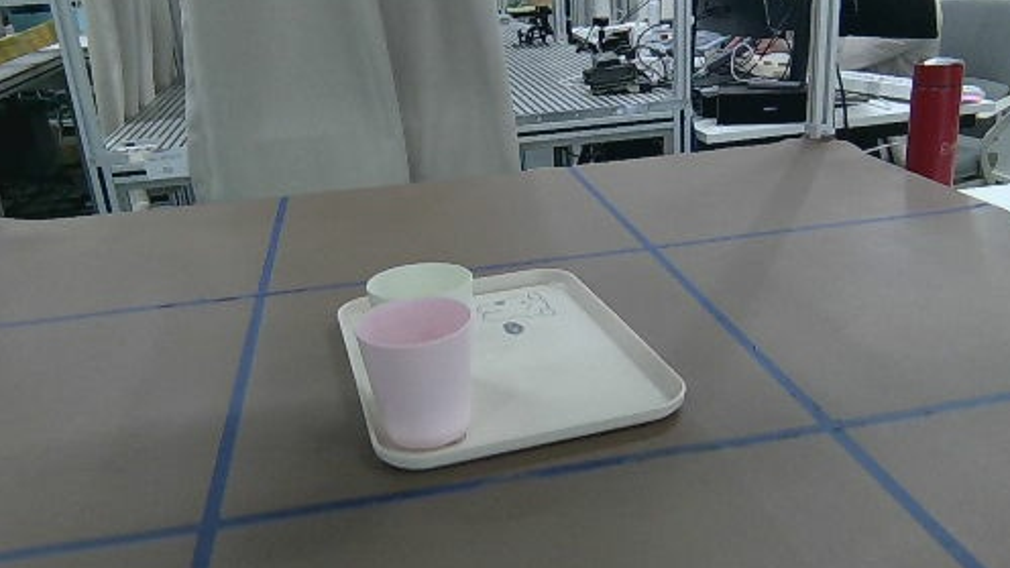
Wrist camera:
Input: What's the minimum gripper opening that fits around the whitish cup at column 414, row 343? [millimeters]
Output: 65 millimeters
